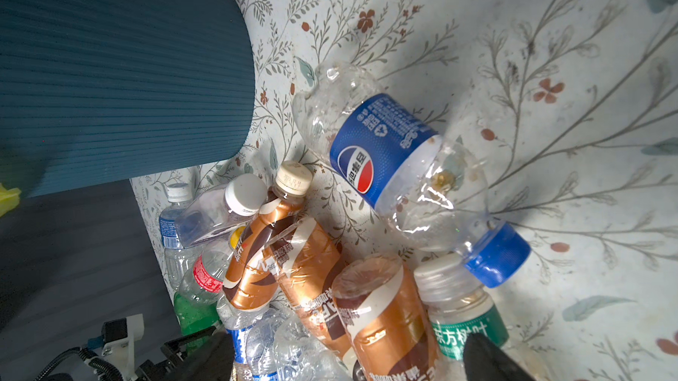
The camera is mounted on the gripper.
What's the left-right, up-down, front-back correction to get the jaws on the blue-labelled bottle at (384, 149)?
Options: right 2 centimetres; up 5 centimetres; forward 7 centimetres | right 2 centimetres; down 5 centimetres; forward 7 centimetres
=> right 2 centimetres; up 5 centimetres; forward 7 centimetres
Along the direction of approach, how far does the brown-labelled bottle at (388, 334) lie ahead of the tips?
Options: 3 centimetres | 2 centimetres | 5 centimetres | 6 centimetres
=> 5 centimetres
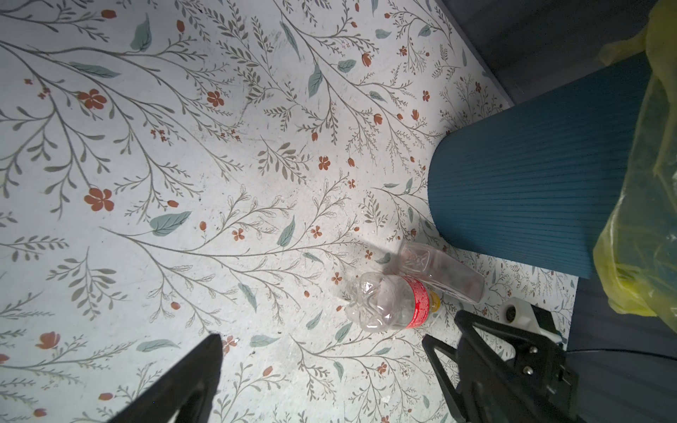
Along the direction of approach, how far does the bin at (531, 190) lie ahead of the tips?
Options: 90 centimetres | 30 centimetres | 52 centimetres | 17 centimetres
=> 17 centimetres
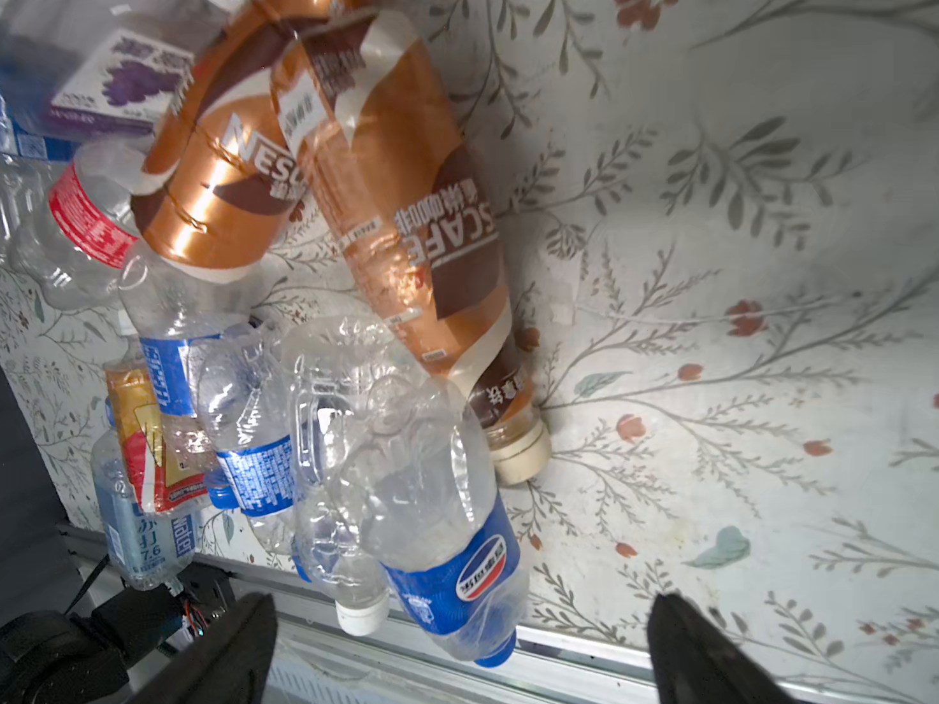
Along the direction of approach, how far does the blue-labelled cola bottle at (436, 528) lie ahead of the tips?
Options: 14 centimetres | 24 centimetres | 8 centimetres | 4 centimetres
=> 4 centimetres
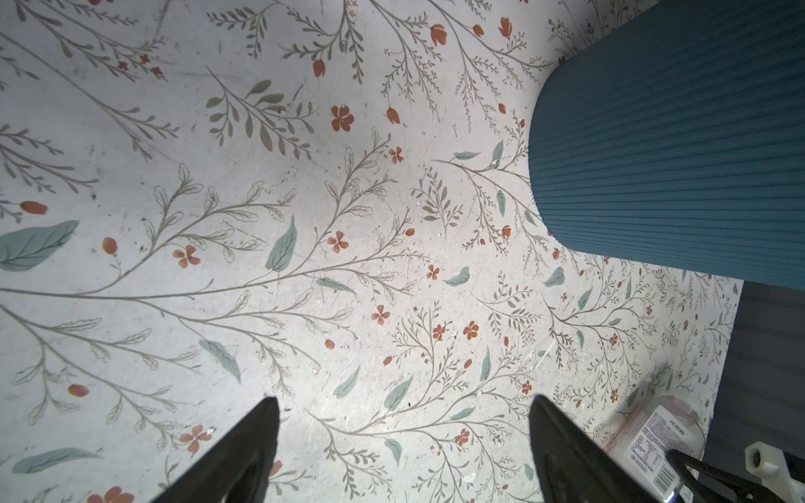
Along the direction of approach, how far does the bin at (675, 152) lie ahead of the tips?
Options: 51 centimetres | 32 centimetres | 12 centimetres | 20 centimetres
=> 12 centimetres
